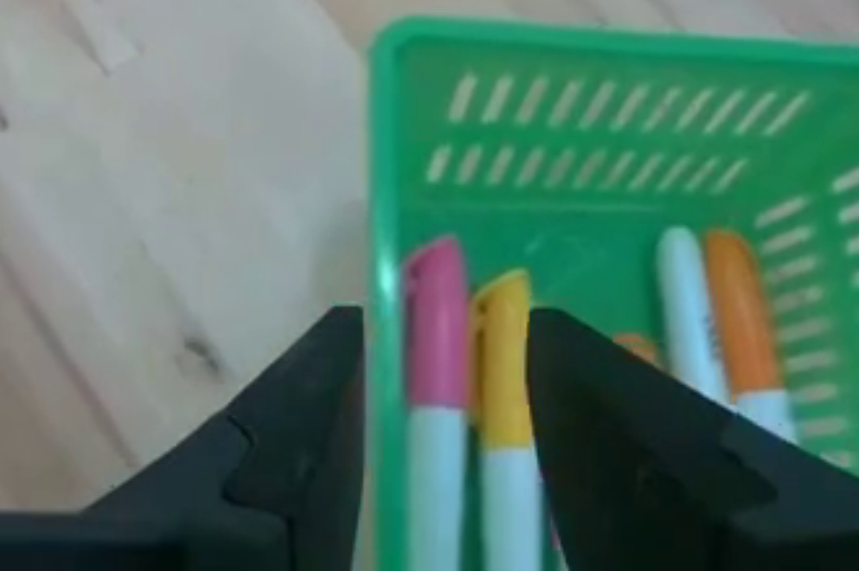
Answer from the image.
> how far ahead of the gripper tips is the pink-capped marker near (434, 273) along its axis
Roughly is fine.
Still 6 centimetres.
